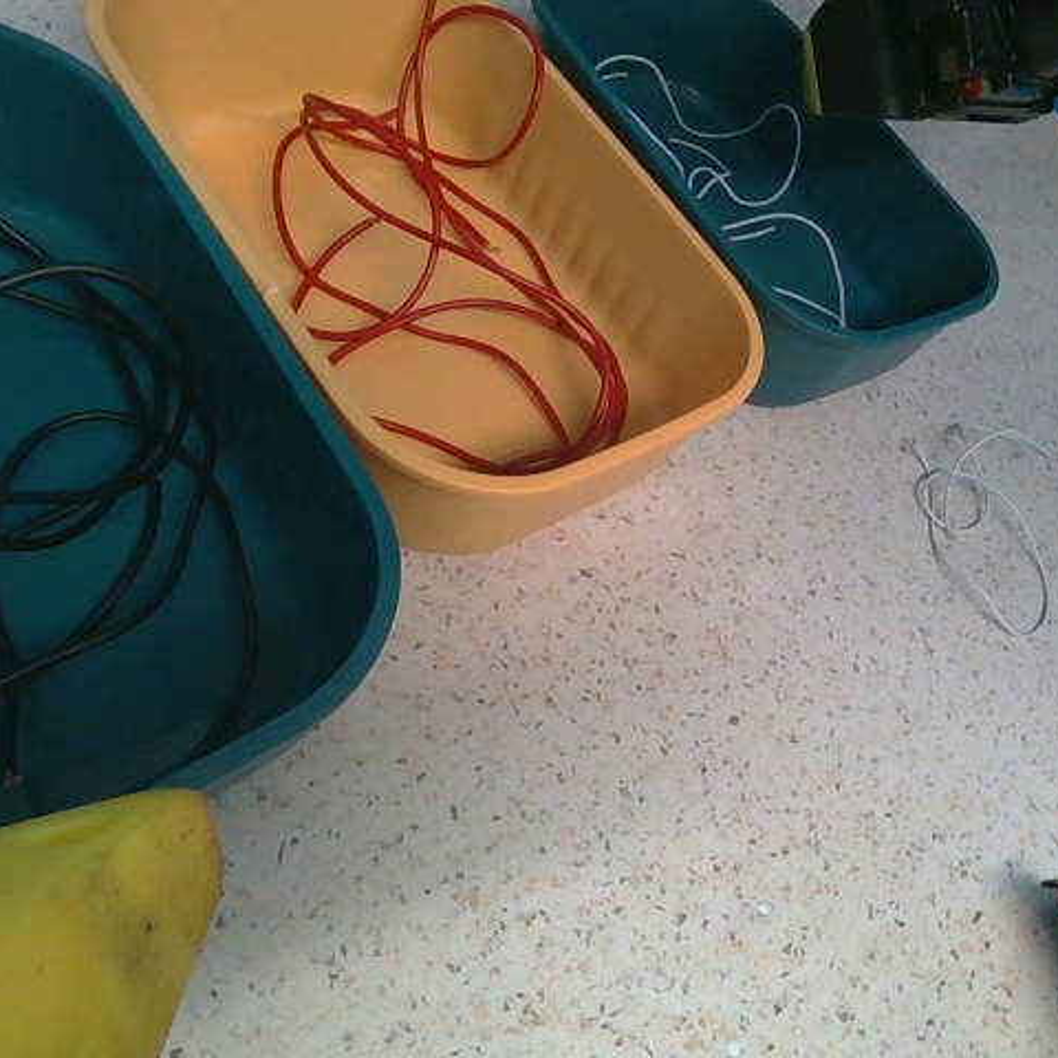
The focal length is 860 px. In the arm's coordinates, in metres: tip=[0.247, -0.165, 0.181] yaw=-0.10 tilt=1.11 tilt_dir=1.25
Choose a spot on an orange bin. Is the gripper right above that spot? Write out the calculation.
Orange bin: pixel (217, 76)
Where the gripper would land: (389, 992)
Gap right in the picture ~ -0.123 m
Gap up in the picture ~ 0.307 m
Picture right, in the arm's axes = (cos(yaw), sin(yaw)) = (cos(-0.10), sin(-0.10)) = (0.995, -0.100)
Picture up, in the arm's axes = (-sin(yaw), cos(yaw)) = (0.100, 0.995)
Move = gap right * picture right + gap up * picture up = -0.123 * (0.995, -0.100) + 0.307 * (0.100, 0.995) = (-0.092, 0.318) m
Target = tip + move = (0.247, -0.165) + (-0.092, 0.318) = (0.155, 0.153) m
Distance to move = sqrt((-0.092)**2 + 0.318**2) = 0.331 m
Lined up (within 0.02 m)? 0.331 >= 0.02, so no
